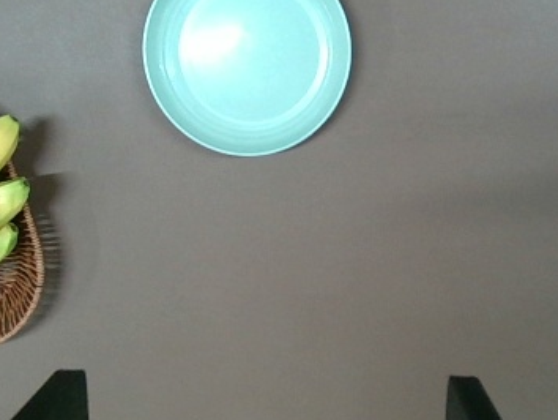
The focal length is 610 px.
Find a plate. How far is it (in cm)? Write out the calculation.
Position in the image: (246, 32)
Edges: (144, 49), (350, 49)
Size in pixels = 350 − 144 = 206 px
True size ≈ 19.7 cm
Depth = focal length × true size ÷ size in pixels = 610 × 19.7 ÷ 206 = 58.3 cm
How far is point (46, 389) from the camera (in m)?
0.14
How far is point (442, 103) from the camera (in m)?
0.61
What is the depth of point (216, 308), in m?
0.66
